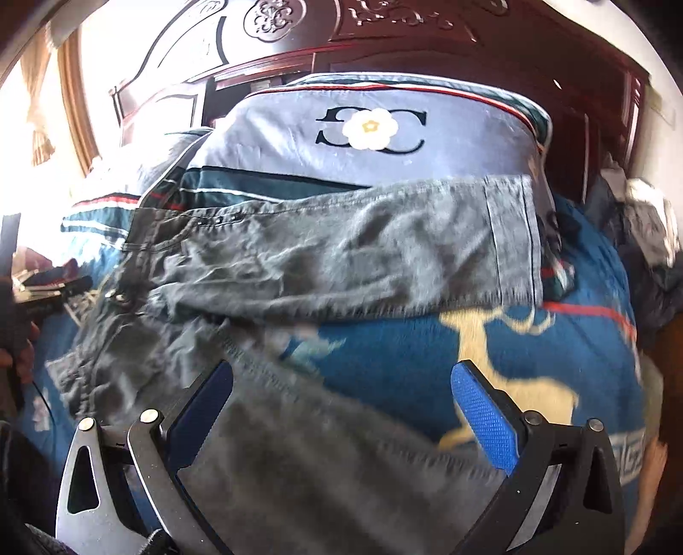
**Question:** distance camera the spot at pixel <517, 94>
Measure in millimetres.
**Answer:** around 337mm

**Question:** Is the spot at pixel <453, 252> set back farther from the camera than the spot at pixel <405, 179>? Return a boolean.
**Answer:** false

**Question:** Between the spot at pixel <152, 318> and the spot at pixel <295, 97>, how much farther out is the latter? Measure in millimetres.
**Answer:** around 131mm

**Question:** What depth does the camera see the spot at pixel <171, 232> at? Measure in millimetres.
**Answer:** around 357mm

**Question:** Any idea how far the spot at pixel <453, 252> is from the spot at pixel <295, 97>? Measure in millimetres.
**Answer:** around 410mm

